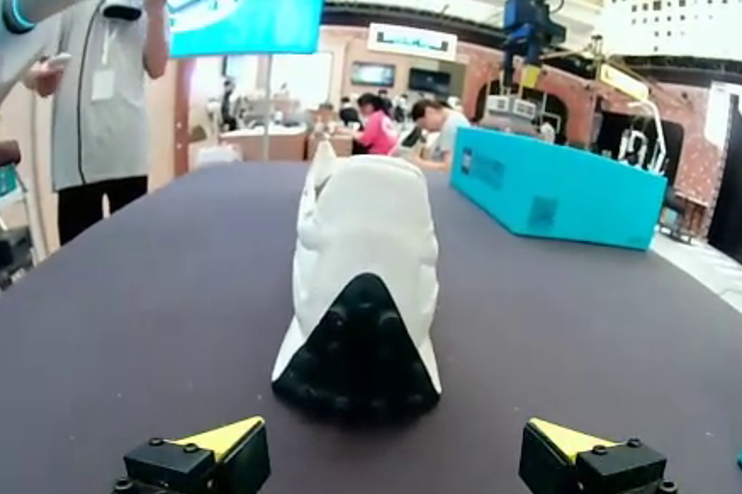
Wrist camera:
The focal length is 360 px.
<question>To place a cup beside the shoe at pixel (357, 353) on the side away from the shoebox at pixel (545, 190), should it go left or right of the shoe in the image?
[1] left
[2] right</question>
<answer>[1] left</answer>
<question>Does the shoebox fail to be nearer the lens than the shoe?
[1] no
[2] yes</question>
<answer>[2] yes</answer>
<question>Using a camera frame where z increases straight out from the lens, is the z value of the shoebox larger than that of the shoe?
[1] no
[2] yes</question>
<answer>[2] yes</answer>
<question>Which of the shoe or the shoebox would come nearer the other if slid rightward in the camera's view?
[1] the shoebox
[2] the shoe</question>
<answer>[2] the shoe</answer>
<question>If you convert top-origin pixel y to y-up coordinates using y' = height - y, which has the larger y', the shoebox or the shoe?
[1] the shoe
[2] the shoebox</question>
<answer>[2] the shoebox</answer>
